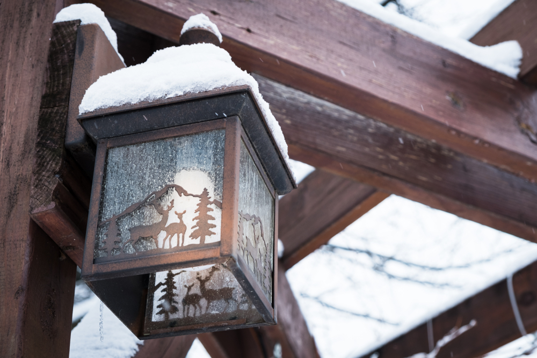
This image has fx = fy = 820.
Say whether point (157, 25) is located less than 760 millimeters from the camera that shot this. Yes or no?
No
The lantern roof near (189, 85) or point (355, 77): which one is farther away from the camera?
Farther: point (355, 77)
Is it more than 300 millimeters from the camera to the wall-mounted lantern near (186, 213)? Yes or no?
Yes
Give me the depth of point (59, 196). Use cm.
Somewhere near 88.1 centimeters.
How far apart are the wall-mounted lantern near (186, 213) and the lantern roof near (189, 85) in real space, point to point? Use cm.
That's roughly 13.5 centimeters.
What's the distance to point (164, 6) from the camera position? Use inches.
I'd say 41.4 inches.
